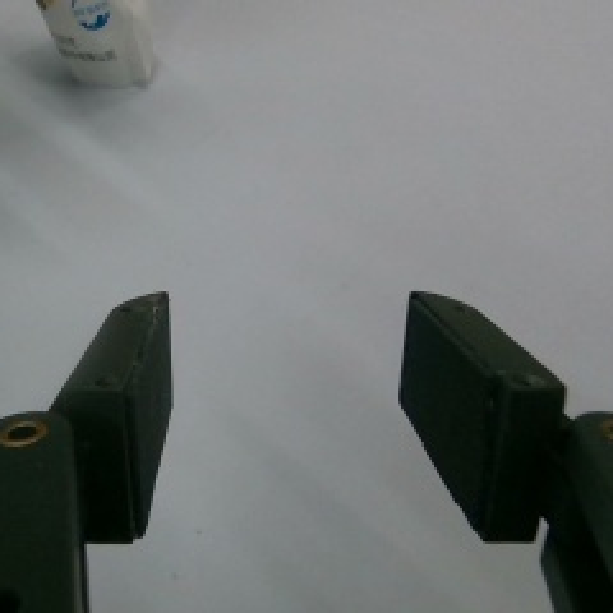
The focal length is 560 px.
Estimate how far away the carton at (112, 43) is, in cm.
28.9
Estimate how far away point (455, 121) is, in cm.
24.5
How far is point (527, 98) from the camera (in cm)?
24.7
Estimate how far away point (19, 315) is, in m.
0.22
